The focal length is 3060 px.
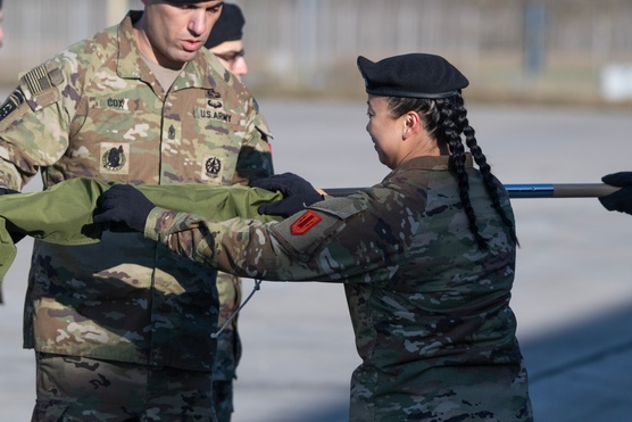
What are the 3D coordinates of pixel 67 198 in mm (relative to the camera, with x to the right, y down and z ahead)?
(-699, -35, 8629)

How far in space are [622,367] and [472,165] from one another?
10927 millimetres

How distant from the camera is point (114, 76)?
31.6 feet

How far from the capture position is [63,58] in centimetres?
957

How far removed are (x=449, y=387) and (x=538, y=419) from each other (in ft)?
28.2

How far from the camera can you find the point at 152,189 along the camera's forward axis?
8.93m

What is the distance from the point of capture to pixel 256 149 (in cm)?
1017

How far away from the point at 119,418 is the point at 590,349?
11064 mm

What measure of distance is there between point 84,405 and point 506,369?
163 cm

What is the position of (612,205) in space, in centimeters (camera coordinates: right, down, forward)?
(95, -2, 981)

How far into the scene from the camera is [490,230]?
8.01 meters

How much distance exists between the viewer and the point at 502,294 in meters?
8.11

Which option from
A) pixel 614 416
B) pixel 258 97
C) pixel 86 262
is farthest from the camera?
pixel 258 97

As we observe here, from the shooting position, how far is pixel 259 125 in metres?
10.2

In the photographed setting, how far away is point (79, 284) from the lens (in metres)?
9.35

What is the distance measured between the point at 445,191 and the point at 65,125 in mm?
1820

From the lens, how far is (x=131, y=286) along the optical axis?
30.8 ft

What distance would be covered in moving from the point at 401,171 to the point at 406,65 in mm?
299

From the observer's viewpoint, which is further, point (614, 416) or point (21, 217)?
point (614, 416)

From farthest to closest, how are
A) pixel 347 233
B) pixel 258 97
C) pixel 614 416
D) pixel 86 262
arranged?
pixel 258 97
pixel 614 416
pixel 86 262
pixel 347 233

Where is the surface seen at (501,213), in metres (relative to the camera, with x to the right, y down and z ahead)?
(0.49, 0.01, 8.09)

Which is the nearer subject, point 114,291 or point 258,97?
point 114,291

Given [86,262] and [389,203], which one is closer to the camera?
[389,203]
